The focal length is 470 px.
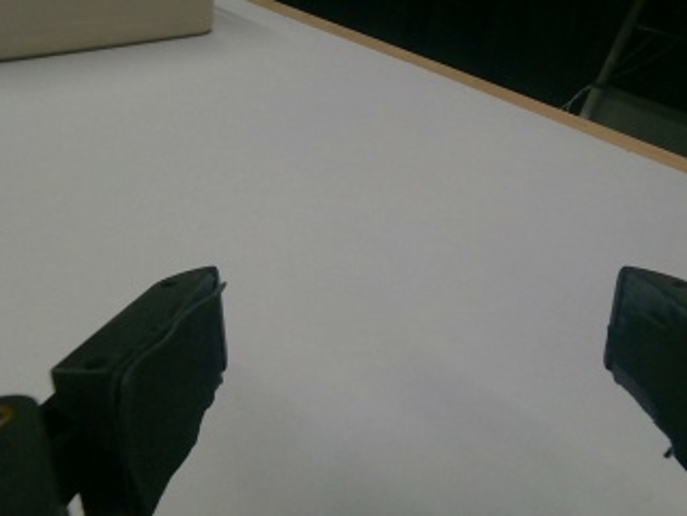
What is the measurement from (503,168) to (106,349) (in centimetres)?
30.4

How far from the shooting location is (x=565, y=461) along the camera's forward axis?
159mm

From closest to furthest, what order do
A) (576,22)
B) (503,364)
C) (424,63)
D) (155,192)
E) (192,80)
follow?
(503,364), (155,192), (192,80), (424,63), (576,22)

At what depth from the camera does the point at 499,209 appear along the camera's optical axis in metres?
0.280

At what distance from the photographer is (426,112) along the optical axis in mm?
380

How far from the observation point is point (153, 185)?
0.255 meters

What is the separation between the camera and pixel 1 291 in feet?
0.625

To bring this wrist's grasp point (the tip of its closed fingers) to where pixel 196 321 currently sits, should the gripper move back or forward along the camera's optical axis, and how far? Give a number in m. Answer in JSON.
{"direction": "back", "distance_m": 0.030}

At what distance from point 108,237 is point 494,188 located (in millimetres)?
224

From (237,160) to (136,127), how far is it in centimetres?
7.1

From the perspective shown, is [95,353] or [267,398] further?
[267,398]

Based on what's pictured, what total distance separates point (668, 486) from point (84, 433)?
182 mm

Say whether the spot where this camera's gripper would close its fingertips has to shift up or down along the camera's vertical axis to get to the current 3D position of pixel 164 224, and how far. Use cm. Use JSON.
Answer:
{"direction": "up", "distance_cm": 2.3}

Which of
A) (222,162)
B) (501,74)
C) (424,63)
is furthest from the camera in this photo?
(501,74)

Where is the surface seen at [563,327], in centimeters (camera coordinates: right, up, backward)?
(10.2, -3.2, -20.9)

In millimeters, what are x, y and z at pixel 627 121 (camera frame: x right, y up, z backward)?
(947, 455, -1481)

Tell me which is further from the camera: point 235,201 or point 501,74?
point 501,74

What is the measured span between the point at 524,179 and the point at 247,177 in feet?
0.605

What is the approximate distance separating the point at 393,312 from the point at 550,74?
1761 mm

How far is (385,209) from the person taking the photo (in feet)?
0.871

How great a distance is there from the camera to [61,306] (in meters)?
0.188

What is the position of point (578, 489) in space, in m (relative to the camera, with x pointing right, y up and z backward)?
(0.079, -0.078, -0.151)

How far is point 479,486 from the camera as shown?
14.9 centimetres

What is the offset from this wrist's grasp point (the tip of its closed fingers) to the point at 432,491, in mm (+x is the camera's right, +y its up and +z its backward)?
(12, -68, -36)

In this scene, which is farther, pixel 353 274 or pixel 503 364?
pixel 353 274

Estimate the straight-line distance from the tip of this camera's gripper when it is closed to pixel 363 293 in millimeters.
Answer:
102

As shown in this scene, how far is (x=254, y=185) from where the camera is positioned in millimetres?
267
